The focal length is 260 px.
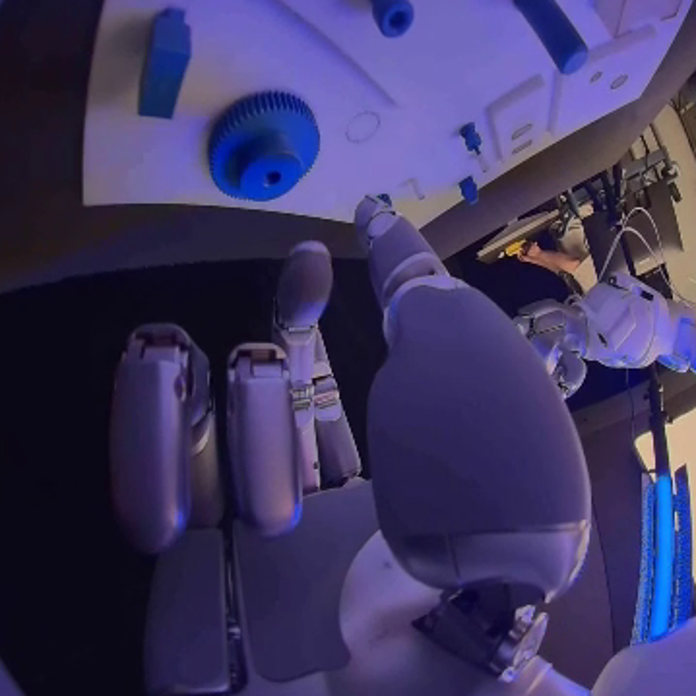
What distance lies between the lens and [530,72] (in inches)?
4.57

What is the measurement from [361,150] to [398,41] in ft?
0.271

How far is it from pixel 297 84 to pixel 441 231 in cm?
40.3

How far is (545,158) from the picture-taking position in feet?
0.863

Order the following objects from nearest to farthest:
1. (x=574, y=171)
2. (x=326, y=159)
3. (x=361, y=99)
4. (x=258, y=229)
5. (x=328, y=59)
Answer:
(x=328, y=59)
(x=361, y=99)
(x=326, y=159)
(x=258, y=229)
(x=574, y=171)

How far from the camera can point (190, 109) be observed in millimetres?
84

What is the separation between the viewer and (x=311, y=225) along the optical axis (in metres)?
0.252

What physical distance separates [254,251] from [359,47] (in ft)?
0.653

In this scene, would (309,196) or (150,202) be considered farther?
(309,196)

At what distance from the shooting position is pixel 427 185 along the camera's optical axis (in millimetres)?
249

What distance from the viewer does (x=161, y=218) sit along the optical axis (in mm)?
137

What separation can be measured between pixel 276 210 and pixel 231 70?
0.119m

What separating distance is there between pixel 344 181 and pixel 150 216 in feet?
0.466

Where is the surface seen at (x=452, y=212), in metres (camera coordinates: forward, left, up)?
(0.361, -0.160, 0.167)

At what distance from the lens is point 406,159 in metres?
0.192

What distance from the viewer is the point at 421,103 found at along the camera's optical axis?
0.429 ft

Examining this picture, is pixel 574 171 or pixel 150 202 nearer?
pixel 150 202

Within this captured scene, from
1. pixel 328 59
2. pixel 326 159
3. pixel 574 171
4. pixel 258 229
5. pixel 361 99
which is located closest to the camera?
pixel 328 59

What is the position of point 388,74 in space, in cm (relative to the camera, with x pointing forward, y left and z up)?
(9.7, -1.8, 10.5)

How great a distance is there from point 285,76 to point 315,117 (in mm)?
32

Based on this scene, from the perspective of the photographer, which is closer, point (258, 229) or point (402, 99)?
point (402, 99)

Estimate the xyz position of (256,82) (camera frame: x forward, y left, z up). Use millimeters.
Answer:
(87, 41, 91)

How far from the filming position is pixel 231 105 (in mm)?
92
